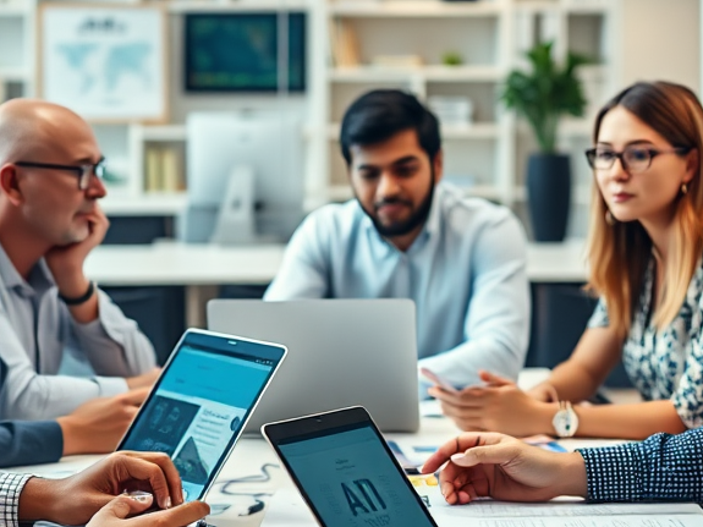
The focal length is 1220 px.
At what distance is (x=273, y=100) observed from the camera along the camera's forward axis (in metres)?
7.90

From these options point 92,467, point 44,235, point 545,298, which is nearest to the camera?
point 92,467

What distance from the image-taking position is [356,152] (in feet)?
10.00

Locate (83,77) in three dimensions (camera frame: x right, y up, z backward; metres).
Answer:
(-1.69, 1.17, -7.69)

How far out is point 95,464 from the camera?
1.43 meters

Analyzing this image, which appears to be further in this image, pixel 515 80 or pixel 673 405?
pixel 515 80

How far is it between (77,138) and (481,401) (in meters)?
1.01

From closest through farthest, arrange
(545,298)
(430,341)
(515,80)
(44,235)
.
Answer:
(44,235), (430,341), (545,298), (515,80)

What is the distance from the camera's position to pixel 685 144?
7.91 ft

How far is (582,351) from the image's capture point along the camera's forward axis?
2.56 metres

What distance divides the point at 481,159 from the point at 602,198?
5638 millimetres

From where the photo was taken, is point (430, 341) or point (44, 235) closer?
point (44, 235)

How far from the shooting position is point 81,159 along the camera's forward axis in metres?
2.49

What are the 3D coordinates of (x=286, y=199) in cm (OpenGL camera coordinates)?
(-32, 31, -608)

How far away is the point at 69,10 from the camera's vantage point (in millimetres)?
7651

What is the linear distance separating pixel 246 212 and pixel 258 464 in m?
3.65

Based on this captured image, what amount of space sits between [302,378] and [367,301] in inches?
6.6

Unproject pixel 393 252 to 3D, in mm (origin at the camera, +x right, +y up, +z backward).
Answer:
(106, 28, -3150)

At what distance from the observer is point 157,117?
775 centimetres

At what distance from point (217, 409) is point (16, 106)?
4.08ft

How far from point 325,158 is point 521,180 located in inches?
50.0

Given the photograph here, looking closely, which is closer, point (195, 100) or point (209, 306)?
point (209, 306)

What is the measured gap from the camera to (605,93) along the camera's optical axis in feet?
25.8
